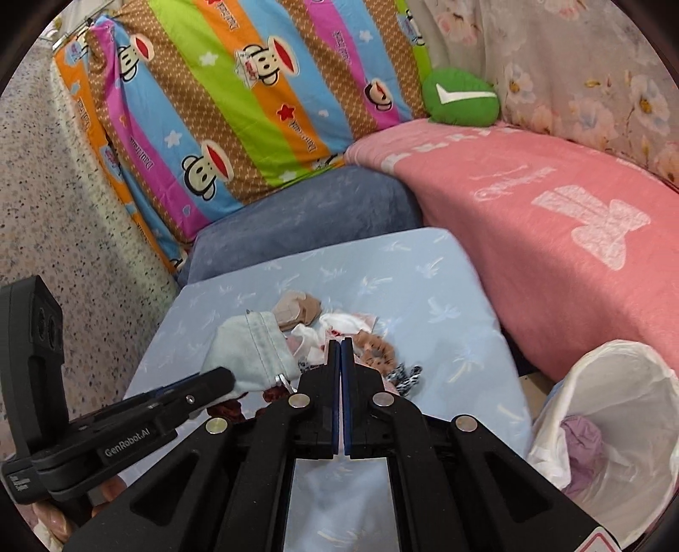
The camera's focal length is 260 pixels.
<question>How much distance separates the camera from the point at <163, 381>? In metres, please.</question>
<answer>~0.376m</answer>
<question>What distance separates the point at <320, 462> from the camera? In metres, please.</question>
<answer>~0.224m</answer>
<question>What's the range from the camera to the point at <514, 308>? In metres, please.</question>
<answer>~0.413m</answer>
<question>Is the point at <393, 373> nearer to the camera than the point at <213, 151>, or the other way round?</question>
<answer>The point at <393, 373></answer>
